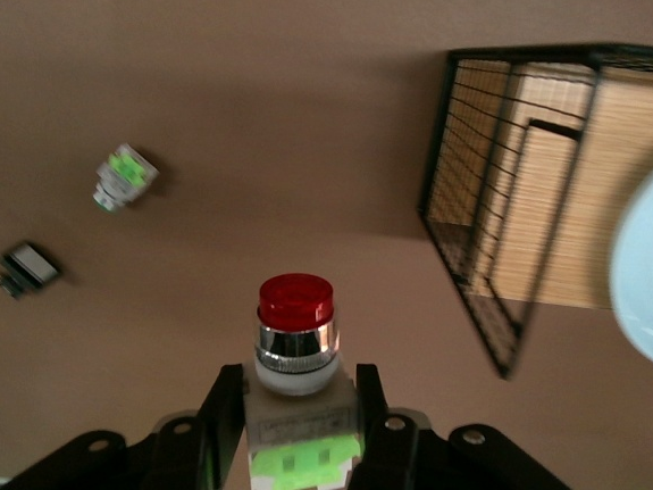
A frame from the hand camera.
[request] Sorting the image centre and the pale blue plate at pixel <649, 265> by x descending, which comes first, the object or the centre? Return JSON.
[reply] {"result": "the object"}
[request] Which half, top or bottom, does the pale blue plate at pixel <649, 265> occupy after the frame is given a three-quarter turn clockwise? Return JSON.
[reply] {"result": "top"}
